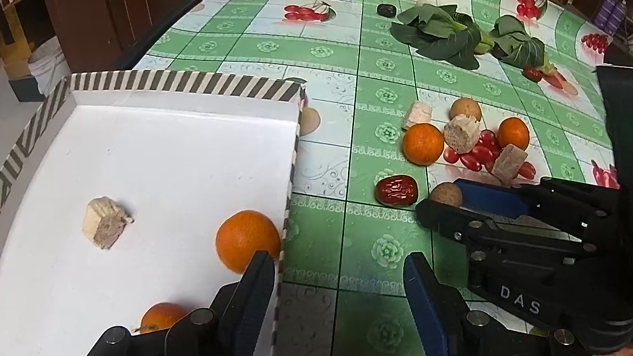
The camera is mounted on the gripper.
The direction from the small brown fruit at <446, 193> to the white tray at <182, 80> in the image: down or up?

Up.

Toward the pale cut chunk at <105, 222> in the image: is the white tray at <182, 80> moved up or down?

Down.

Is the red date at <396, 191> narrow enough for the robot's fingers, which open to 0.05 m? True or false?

True.

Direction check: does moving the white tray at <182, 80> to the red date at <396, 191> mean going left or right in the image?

Right.

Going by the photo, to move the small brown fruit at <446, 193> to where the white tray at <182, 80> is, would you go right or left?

Left.

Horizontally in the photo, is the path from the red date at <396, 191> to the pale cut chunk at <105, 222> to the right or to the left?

Left.

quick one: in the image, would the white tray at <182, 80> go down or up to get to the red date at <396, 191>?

Down.

